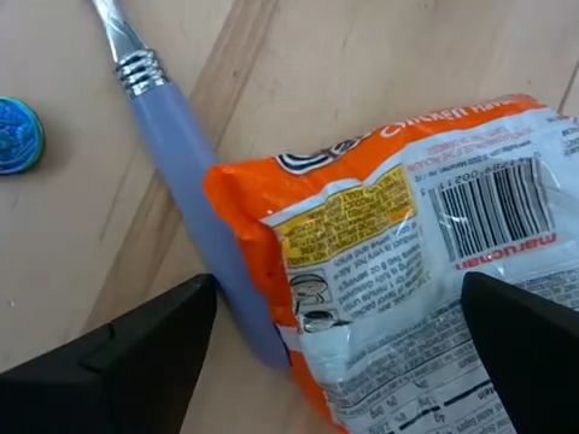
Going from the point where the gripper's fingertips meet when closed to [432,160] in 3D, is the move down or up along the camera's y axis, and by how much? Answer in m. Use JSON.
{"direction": "up", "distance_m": 0.035}

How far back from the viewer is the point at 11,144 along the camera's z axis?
0.285ft

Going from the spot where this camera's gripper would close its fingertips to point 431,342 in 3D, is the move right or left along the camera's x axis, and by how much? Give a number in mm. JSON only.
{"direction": "right", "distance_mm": 24}

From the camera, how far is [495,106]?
112 mm

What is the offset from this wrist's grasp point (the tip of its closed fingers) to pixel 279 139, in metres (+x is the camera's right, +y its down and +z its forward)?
(-0.017, -0.043, 0.004)

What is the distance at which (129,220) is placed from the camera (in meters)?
0.101

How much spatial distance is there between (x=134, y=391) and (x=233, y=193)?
47mm

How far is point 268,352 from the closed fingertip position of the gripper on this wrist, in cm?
2.7

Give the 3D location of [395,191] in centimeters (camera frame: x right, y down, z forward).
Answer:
(2.7, -0.7, 9.9)

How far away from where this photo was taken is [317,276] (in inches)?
3.68

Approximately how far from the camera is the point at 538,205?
105 millimetres

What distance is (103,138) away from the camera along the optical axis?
0.097 meters

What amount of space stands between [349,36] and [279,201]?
6.1 cm

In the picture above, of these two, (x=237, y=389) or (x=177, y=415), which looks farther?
(x=237, y=389)

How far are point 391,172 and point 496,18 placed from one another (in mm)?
87

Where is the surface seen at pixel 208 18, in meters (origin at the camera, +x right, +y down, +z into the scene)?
(-0.021, -0.052, 0.103)

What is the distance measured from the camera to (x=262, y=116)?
0.111 m

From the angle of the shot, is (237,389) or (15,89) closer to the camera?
(15,89)

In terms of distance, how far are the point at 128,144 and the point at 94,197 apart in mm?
15

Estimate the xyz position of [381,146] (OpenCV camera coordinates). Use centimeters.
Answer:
(2.4, -1.9, 10.3)

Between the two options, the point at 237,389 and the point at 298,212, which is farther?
the point at 237,389

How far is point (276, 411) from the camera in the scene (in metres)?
0.119

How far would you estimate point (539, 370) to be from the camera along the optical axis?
2.94 inches

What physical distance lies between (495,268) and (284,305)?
0.058m
